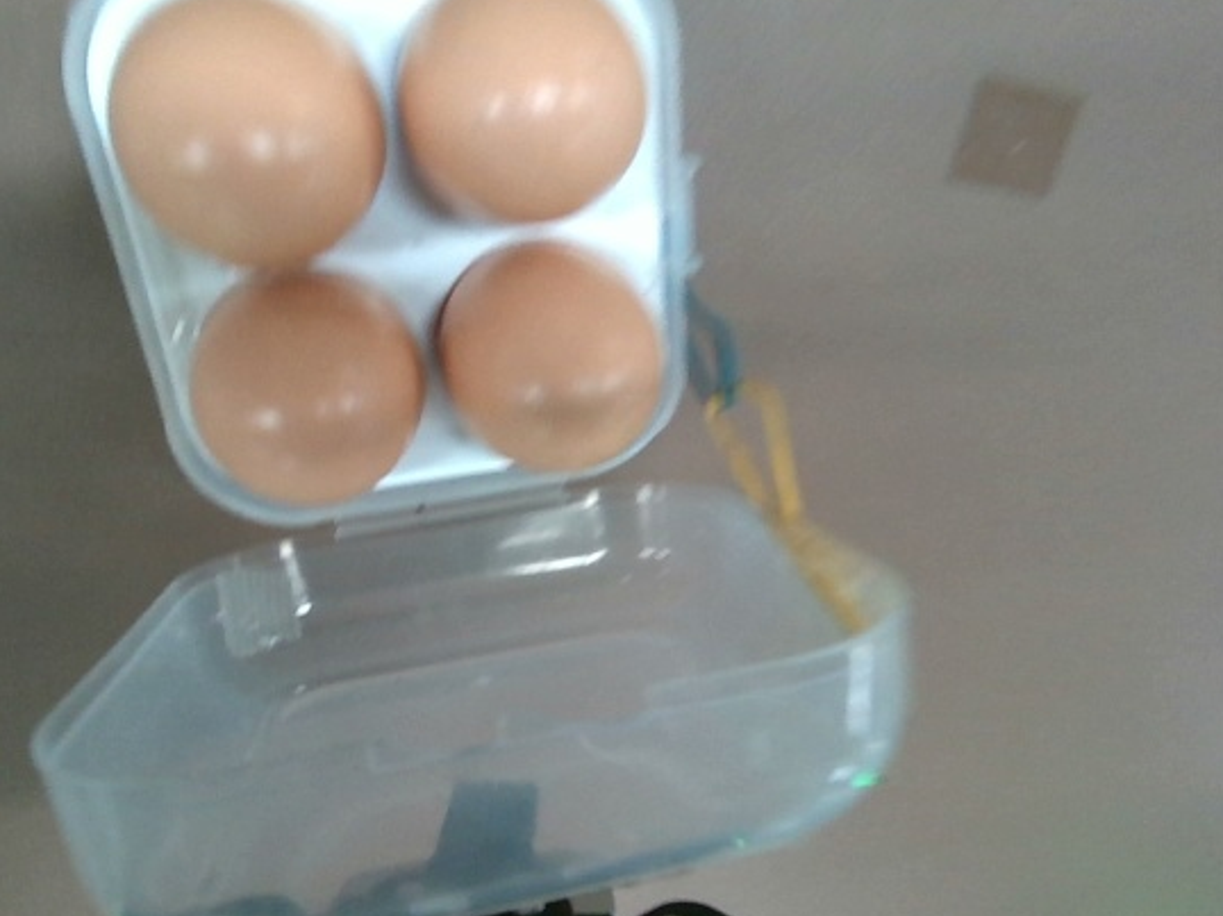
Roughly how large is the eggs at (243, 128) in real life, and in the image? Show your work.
Physical size ≈ 4.1 cm
Opposite edges: (153, 219), (338, 34)
Apparent size = sqrt((338 - 153)^2 + (219 - 34)^2) = 262 px
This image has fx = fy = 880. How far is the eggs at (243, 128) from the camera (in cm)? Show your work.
Depth = focal length * physical size / apparent size = 880 * 4.1 / 262 = 13.8 cm
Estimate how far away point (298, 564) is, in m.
0.214
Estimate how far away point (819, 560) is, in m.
0.242
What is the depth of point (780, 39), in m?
0.191
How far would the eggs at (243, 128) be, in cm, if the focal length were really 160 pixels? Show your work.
Depth = focal length * physical size / apparent size = 160 * 4.1 / 262 = 2.5 cm
